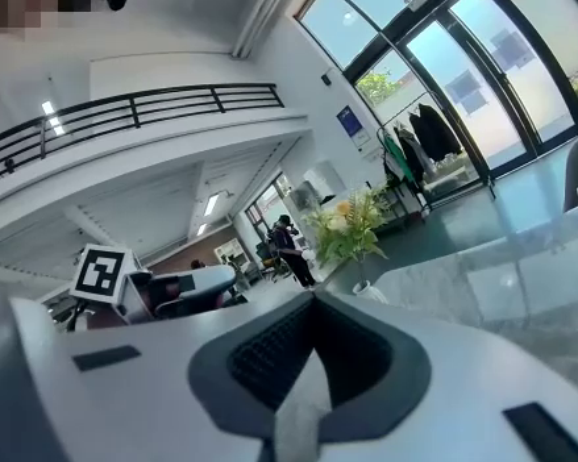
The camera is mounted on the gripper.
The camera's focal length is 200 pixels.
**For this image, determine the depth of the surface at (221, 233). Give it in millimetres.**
6661 mm

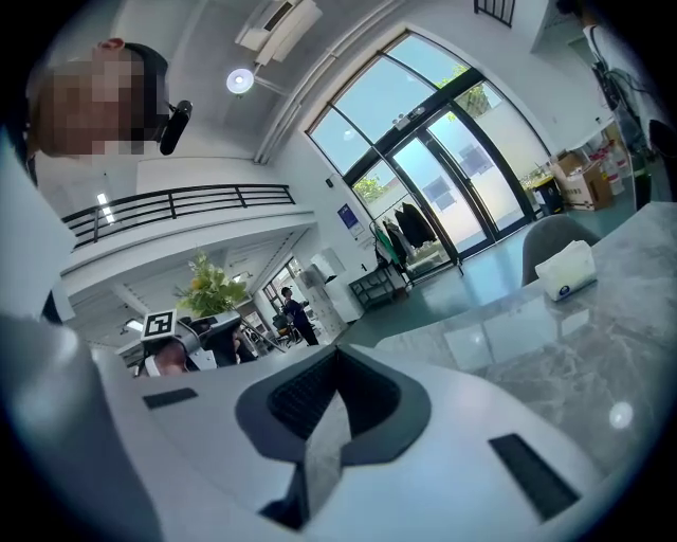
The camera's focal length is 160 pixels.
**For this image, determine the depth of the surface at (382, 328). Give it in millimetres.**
2249 mm

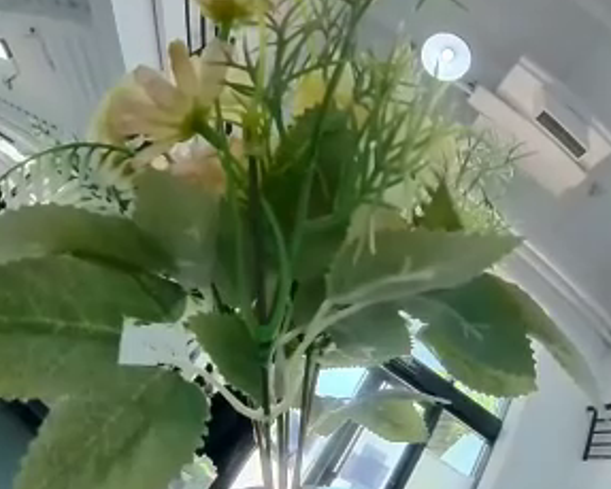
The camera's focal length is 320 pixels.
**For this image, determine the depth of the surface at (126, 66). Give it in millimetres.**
1878 mm

